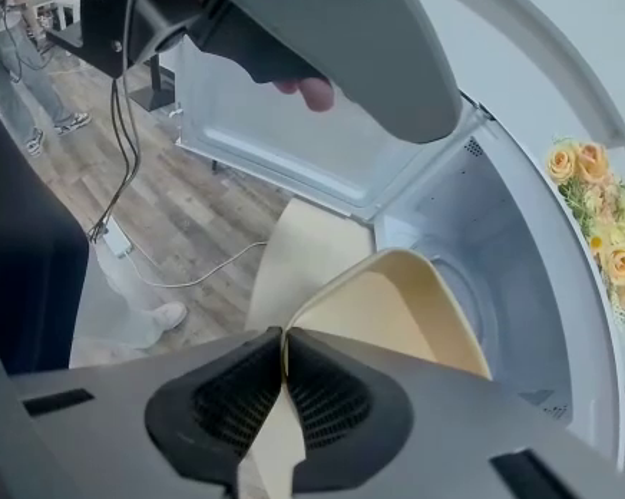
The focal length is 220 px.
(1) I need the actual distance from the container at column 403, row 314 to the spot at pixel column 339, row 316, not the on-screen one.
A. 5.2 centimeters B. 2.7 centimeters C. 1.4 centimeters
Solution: A
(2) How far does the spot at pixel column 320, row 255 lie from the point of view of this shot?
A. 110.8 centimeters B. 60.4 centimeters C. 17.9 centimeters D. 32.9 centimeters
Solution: D
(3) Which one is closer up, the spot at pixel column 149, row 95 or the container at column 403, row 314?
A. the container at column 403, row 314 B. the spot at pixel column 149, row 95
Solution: A
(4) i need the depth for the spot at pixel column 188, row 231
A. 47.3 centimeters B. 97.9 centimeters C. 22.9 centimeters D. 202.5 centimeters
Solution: B
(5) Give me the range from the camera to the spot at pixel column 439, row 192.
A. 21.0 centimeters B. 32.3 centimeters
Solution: B
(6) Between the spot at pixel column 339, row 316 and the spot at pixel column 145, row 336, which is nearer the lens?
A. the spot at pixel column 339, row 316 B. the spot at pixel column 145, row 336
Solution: A
